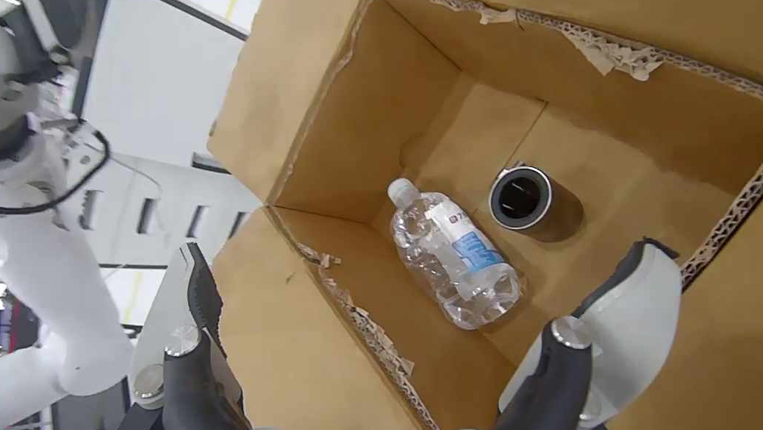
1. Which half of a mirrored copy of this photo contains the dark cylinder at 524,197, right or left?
left
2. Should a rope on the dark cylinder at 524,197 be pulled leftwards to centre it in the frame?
yes
